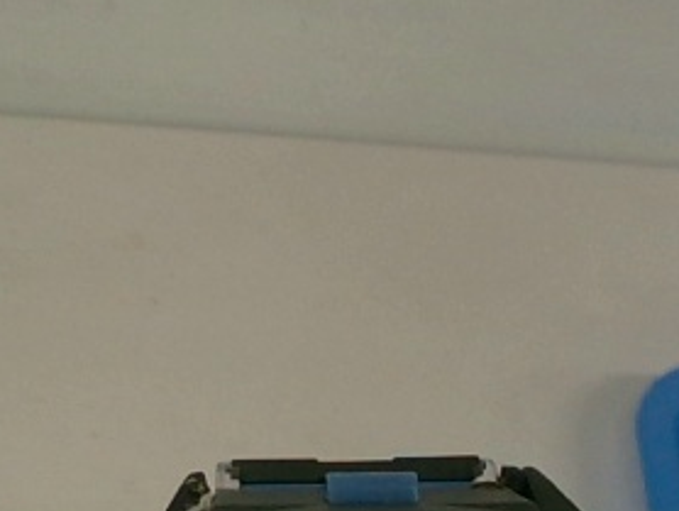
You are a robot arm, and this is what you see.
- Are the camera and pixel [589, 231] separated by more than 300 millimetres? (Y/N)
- Y
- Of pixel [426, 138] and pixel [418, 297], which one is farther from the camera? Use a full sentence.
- Between pixel [418, 297] and pixel [426, 138], the more distant from the lens is pixel [426, 138].
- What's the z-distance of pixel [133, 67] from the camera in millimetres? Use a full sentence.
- The picture puts pixel [133, 67] at a depth of 487 millimetres.
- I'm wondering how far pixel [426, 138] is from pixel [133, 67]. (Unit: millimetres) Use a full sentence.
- Going straight from pixel [133, 67] to pixel [426, 138] covers 151 millimetres.
